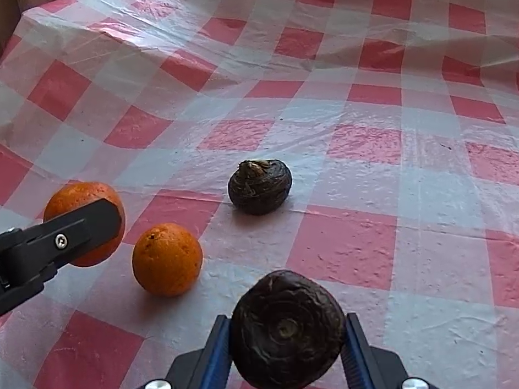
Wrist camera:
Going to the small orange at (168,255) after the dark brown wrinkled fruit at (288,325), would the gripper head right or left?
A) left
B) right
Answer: A
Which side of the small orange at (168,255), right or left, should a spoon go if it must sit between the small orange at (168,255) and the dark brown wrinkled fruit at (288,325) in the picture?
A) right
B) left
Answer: A
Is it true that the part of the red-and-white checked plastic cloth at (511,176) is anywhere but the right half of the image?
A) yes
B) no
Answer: B
